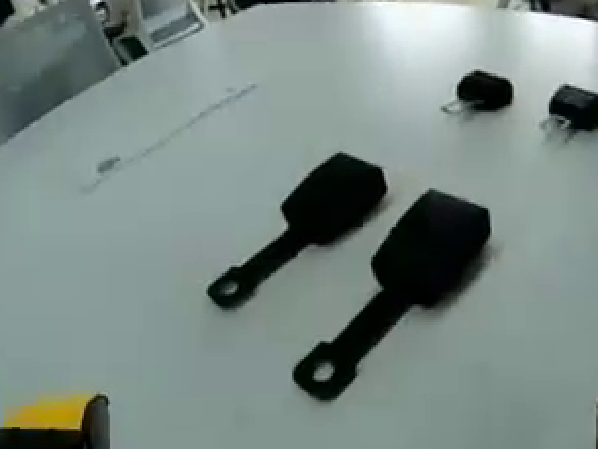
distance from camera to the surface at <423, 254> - 24.5 cm.
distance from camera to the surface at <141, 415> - 24.2 cm.
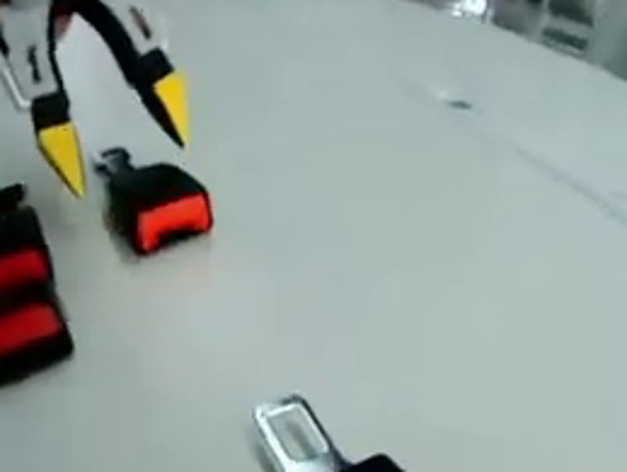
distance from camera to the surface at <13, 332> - 19.4 cm.
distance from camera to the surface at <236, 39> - 77.0 cm.
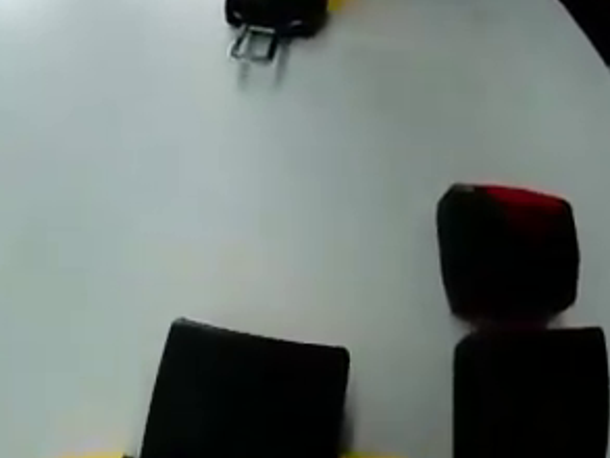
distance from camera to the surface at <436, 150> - 19.1 cm.
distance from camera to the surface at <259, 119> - 19.0 cm.
